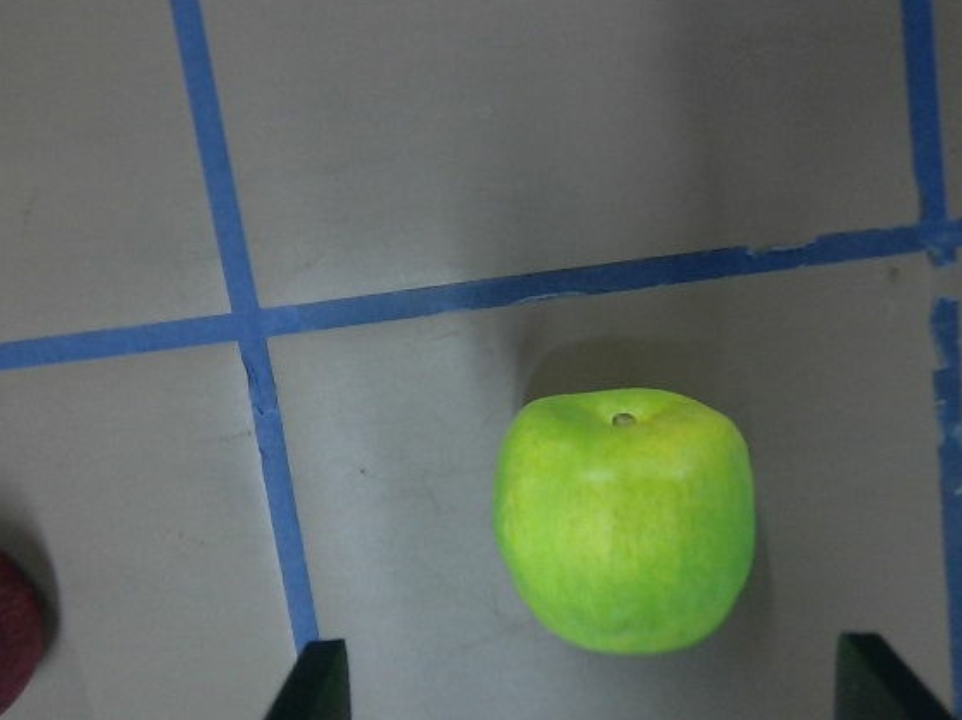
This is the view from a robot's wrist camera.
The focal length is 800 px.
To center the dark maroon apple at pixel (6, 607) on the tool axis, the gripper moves 19.7 cm left and 4.1 cm down.
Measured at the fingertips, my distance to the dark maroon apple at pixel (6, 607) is 23.2 cm.
